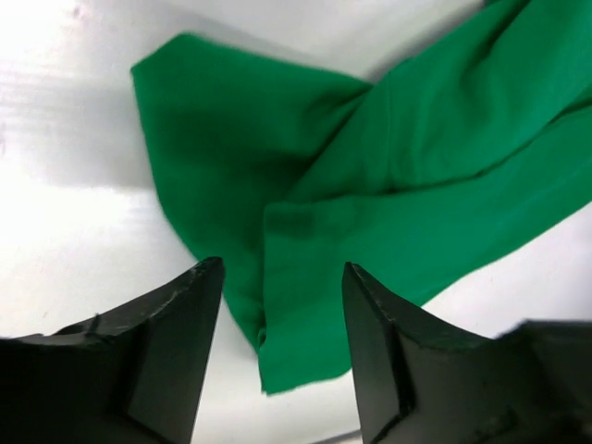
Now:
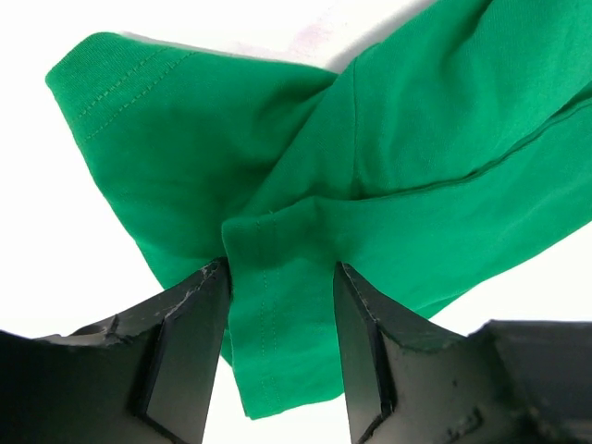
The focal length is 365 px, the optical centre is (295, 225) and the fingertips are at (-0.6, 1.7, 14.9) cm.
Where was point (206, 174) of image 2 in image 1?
[254, 163]
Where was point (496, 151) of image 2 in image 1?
[501, 154]
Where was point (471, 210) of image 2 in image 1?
[479, 206]
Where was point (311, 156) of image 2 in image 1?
[350, 155]
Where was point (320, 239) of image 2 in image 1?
[352, 228]
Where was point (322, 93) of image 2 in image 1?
[360, 99]
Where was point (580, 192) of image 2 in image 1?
[559, 194]
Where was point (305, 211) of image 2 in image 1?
[342, 203]
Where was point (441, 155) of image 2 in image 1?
[460, 156]
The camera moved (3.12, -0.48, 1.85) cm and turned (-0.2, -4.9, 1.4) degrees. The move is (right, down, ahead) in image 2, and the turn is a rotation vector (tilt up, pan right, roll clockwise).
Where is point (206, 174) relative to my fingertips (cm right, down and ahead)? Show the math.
In image 1: (254, 163)
Lens distortion: small
Without the rotation = (254, 163) rotated by (0.2, 4.9, -1.4) degrees = (284, 163)
Parallax in x = 284 - 206 = 78 px
Pixels from centre = 284 - 295 = -11 px
Depth = (focal length × move right - pixels from centre × move ahead) / parallax = (365 × 3.12 - (-11) × 1.85) / 78 = (1138.8 - (-20.35)) / 78 = 1159.15 / 78 = 14.9 cm
Right of the camera = (x - centre x) × depth / focal length = (206 - 295) × 14.9 / 365 = -3.6 cm
Down from the camera = (y - centre y) × depth / focal length = (174 - 225) × 14.9 / 365 = -2.1 cm
Offset = (right, down, depth) - fingertips = (-3.6, -2.1, 14.9) - (-0.6, 1.7, 14.9) = (-3.0, -3.8, 0.0) cm
Between the fingers? no
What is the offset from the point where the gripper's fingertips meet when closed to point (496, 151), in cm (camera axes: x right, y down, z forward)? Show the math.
In image 1: (501, 154)
Lens distortion: small
Without the rotation = (501, 154) rotated by (0.2, 4.9, -1.4) degrees = (543, 143)
Parallax in x = 543 - 496 = 47 px
Pixels from centre = 543 - 295 = 248 px
Depth = (focal length × move right - pixels from centre × move ahead) / parallax = (365 × 3.12 - 248 × 1.85) / 47 = (1138.8 - 458.8) / 47 = 680 / 47 = 14.5 cm
Right of the camera = (x - centre x) × depth / focal length = (496 - 295) × 14.5 / 365 = 8.0 cm
Down from the camera = (y - centre y) × depth / focal length = (151 - 225) × 14.5 / 365 = -2.9 cm
Offset = (right, down, depth) - fingertips = (8.0, -2.9, 14.5) - (-0.6, 1.7, 14.9) = (8.6, -4.6, -0.4) cm
Between the fingers? no
